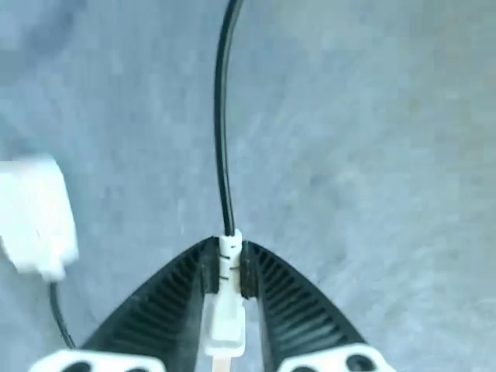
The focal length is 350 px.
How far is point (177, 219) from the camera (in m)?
0.19
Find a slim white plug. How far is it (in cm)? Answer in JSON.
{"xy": [225, 311], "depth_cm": 13.0}
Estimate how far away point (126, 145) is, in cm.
17.8
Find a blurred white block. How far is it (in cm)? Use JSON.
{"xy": [35, 225], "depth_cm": 16.8}
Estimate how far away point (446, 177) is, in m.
0.20
